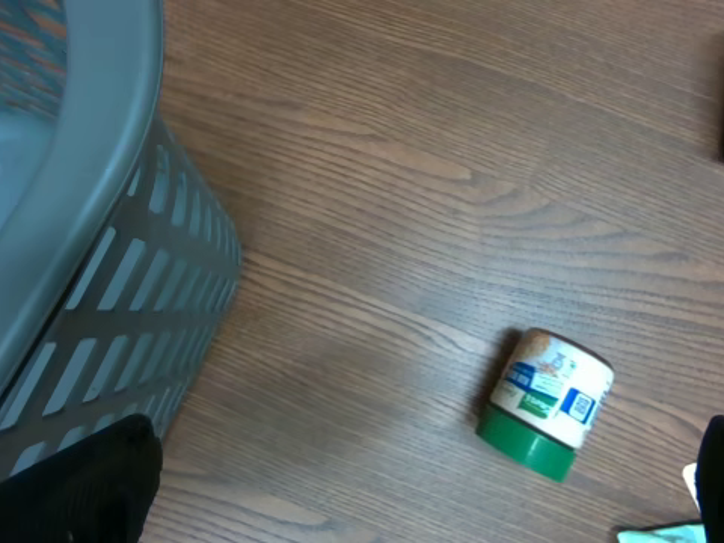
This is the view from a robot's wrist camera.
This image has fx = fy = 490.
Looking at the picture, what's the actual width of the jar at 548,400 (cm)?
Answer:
Roughly 6.3 centimeters.
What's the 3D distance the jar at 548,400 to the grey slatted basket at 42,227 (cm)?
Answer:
Roughly 28.1 centimeters.
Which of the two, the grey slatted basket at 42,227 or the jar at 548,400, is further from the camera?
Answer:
The jar.
